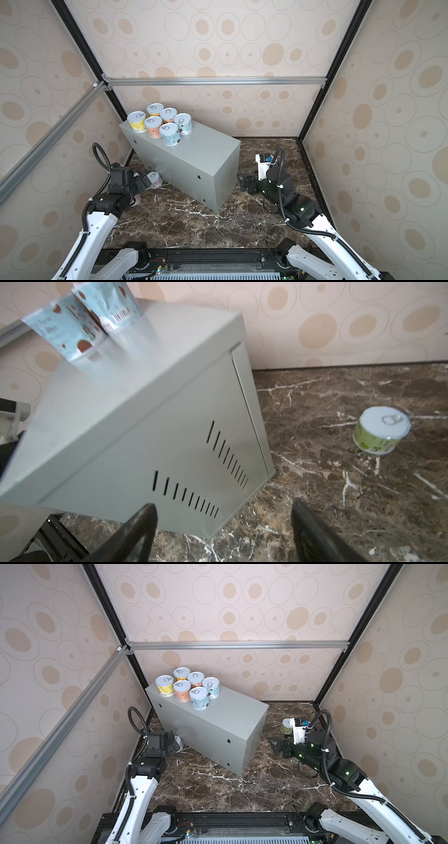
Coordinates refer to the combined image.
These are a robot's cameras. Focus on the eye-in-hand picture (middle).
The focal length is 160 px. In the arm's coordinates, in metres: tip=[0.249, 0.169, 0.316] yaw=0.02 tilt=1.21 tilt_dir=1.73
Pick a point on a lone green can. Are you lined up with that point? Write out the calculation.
Lone green can: pixel (383, 429)
Spot straight below the gripper: (274, 547)
Error right in the picture ≈ 0.252 m
Error up in the picture ≈ 0.162 m
Picture right, in the arm's axes = (cos(yaw), sin(yaw)) = (cos(0.02), sin(0.02)) = (1.000, 0.020)
Picture up, in the arm's axes = (-sin(yaw), cos(yaw)) = (-0.020, 1.000)
Move = error right × picture right + error up × picture up = 0.252 × (1.000, 0.020) + 0.162 × (-0.020, 1.000) = (0.249, 0.167) m
Goal = tip + move = (0.249, 0.169) + (0.249, 0.167) = (0.498, 0.336) m
Distance to move = √(0.249² + 0.167²) = 0.300 m
Lined up (within 0.02 m)? 0.300 ≥ 0.02, so no
